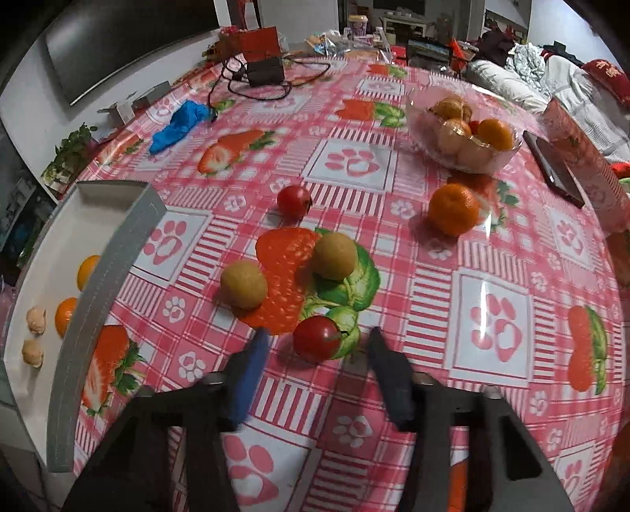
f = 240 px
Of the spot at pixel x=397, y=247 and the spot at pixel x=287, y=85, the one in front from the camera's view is the spot at pixel x=397, y=247.
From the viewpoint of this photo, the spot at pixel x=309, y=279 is 15 centimetres away.
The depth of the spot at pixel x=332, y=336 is 11 centimetres.
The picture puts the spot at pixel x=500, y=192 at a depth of 18 centimetres.
